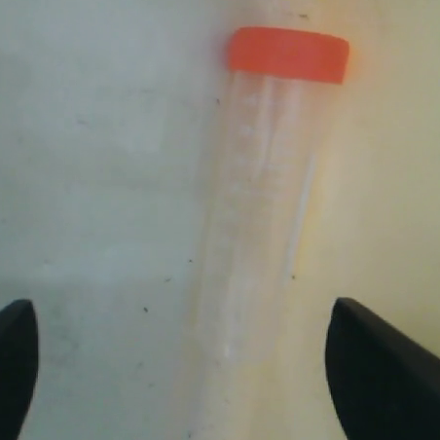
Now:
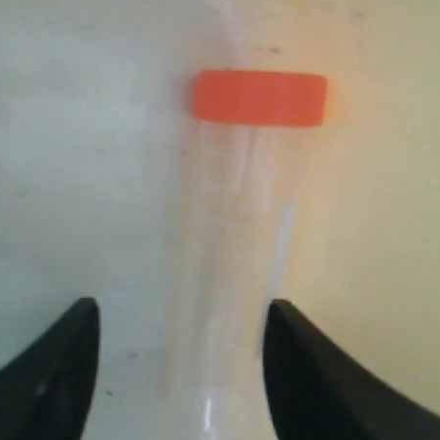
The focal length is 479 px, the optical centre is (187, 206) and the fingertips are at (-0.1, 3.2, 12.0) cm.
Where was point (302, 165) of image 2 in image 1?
[324, 119]
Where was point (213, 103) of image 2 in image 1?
[251, 54]
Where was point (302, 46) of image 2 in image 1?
[329, 14]
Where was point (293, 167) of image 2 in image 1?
[316, 121]
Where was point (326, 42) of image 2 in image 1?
[351, 12]
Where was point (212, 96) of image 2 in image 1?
[251, 49]
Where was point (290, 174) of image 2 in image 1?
[313, 127]
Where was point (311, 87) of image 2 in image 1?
[337, 47]
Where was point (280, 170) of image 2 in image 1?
[305, 123]
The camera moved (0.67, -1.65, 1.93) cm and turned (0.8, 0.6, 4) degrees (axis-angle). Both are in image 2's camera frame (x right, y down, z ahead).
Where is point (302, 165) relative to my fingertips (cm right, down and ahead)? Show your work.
Same point in image 1: (324, 119)
Lens distortion: small
With the camera's turn undone = (324, 119) rotated by (-0.8, -0.6, -4) degrees = (312, 117)
Parallax in y = 117 − 165 = -48 px
Pixels from centre = 117 − 206 = -89 px
Depth = (focal length × move down − pixels from centre × move ahead) ÷ parallax = (479 × (-1.65) − (-89) × 1.93) ÷ (-48) = (-790.35 − (-171.77)) ÷ (-48) = -618.58 ÷ (-48) = 12.9 cm
Right of the camera = (x − centre x) × depth ÷ focal length = (302 − 187) × 12.9 ÷ 479 = 3.1 cm
Down from the camera = (y − centre y) × depth ÷ focal length = (165 − 206) × 12.9 ÷ 479 = -1.1 cm
From the fingertips = (right, down, depth) − fingertips = (3.1, -1.1, 12.9) − (-0.1, 3.2, 12.0) = (3.2, -4.3, 0.9) cm
Between the fingers? no
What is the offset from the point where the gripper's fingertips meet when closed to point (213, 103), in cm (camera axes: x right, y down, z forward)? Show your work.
Same point in image 1: (251, 54)
Lens distortion: small
With the camera's turn undone = (251, 54) rotated by (-0.8, -0.6, -4) degrees = (235, 58)
Parallax in y = 58 − 103 = -45 px
Pixels from centre = 58 − 206 = -148 px
Depth = (focal length × move down − pixels from centre × move ahead) ÷ parallax = (479 × (-1.65) − (-148) × 1.93) ÷ (-45) = (-790.35 − (-285.64)) ÷ (-45) = -504.71 ÷ (-45) = 11.2 cm
Right of the camera = (x − centre x) × depth ÷ focal length = (213 − 187) × 11.2 ÷ 479 = 0.6 cm
Down from the camera = (y − centre y) × depth ÷ focal length = (103 − 206) × 11.2 ÷ 479 = -2.4 cm
From the fingertips = (right, down, depth) − fingertips = (0.6, -2.4, 11.2) − (-0.1, 3.2, 12.0) = (0.7, -5.6, -0.8) cm
Between the fingers? no
